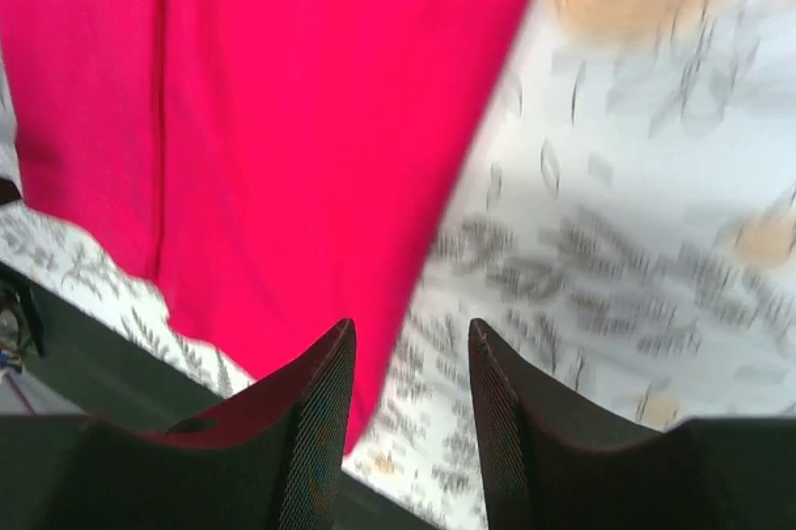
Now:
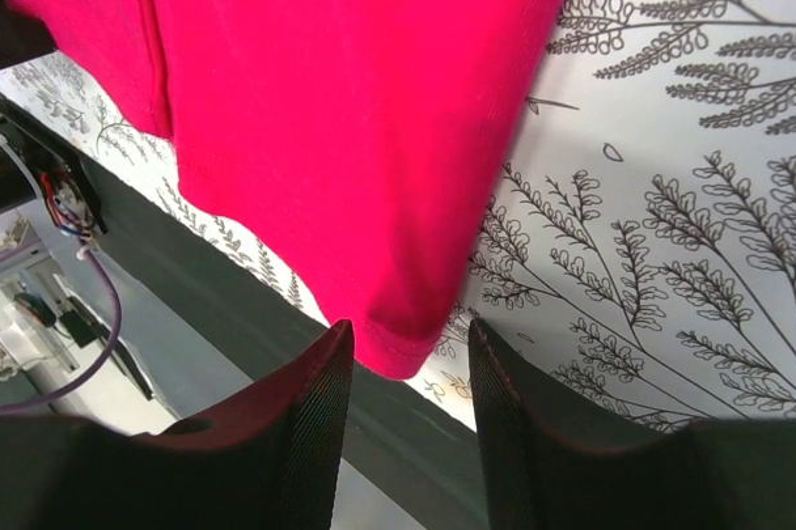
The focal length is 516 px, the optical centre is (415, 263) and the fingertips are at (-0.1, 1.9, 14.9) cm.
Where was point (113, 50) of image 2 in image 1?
[119, 222]
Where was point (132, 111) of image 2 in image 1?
[127, 266]
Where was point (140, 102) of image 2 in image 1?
[137, 260]
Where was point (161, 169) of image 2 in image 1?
[133, 304]
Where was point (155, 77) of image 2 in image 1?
[153, 243]
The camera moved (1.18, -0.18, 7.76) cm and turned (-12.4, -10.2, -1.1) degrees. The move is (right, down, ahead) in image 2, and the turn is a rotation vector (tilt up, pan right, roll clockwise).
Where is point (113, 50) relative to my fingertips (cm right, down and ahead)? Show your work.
Same point in image 1: (119, 222)
Lens distortion: small
Corrected for the turn = (119, 222) rotated by (12.4, 10.2, 1.1) degrees = (224, 109)
Shift in x = 224 - 113 = 111 px
Pixels from centre = 224 - 415 = -191 px
Depth = (focal length * move right - pixels from centre * move ahead) / shift = (516 * 1.18 - (-191) * 7.76) / 111 = (608.88 - (-1482.16)) / 111 = 2091.04 / 111 = 18.8 cm
Right of the camera ≈ -11.2 cm
Down from the camera ≈ -7.9 cm
Offset = (right, down, depth) - fingertips = (-11.2, -7.9, 18.8) - (-0.1, 1.9, 14.9) = (-11.1, -9.8, 3.9) cm
If I closed now, would that point be between the fingertips? no
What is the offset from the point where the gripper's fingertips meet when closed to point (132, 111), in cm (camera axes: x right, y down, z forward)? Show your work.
Same point in image 1: (127, 266)
Lens distortion: small
Corrected for the turn = (127, 266) rotated by (12.4, 10.2, 1.1) degrees = (234, 152)
Shift in x = 234 - 132 = 102 px
Pixels from centre = 234 - 415 = -181 px
Depth = (focal length * move right - pixels from centre * move ahead) / shift = (516 * 1.18 - (-181) * 7.76) / 102 = (608.88 - (-1404.56)) / 102 = 2013.44 / 102 = 19.7 cm
Right of the camera = (x - centre x) * depth / focal length = (132 - 415) * 19.7 / 516 = -10.8 cm
Down from the camera = (y - centre y) * depth / focal length = (111 - 263) * 19.7 / 516 = -5.8 cm
Offset = (right, down, depth) - fingertips = (-10.8, -5.8, 19.7) - (-0.1, 1.9, 14.9) = (-10.7, -7.7, 4.8) cm
If I closed now, would that point be between the fingertips? no
